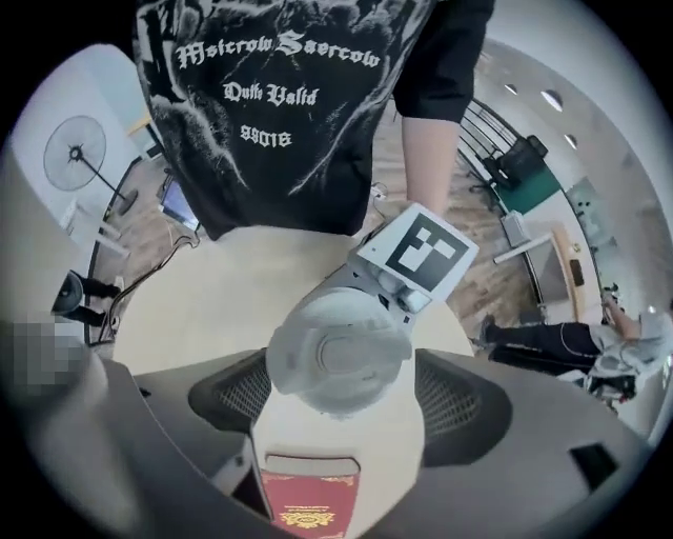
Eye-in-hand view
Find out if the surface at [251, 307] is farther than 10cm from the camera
Yes.
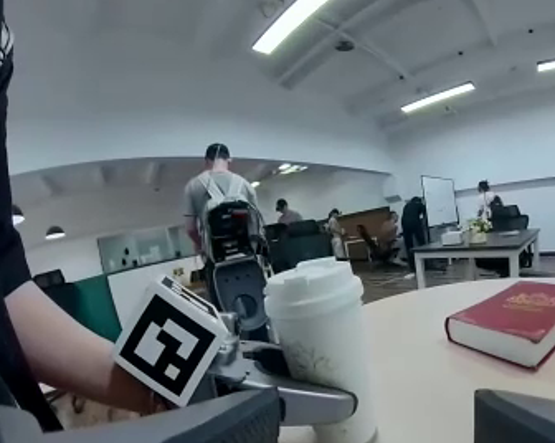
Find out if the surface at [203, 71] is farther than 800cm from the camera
No.
